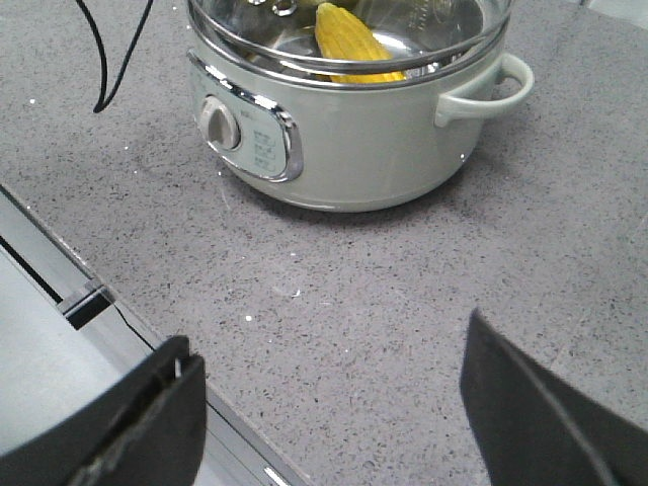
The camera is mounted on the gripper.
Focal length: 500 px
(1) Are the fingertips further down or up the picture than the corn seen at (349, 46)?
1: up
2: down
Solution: 2: down
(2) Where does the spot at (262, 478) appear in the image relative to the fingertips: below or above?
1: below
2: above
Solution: 1: below
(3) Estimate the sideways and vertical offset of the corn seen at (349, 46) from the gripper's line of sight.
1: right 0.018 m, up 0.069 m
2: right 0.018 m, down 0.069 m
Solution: 1: right 0.018 m, up 0.069 m
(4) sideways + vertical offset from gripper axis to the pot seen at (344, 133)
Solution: Right 0.011 m, up 0.017 m
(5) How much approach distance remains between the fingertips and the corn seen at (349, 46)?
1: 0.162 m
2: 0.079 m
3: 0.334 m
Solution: 3: 0.334 m
